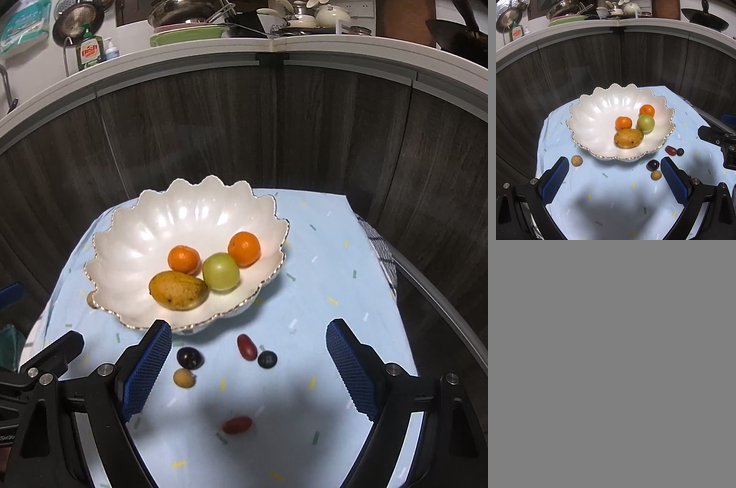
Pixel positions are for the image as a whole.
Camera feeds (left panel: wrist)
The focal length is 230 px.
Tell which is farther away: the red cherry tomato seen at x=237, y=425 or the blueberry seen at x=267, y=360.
The blueberry is further.
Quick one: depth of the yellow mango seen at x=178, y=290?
26.5 cm from the camera.
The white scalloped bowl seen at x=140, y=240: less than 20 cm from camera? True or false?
False
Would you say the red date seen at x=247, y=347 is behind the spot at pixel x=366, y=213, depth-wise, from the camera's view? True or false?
False
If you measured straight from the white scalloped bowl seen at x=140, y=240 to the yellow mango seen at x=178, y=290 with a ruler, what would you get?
15.2 cm or so.
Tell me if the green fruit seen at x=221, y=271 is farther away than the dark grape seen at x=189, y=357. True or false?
True
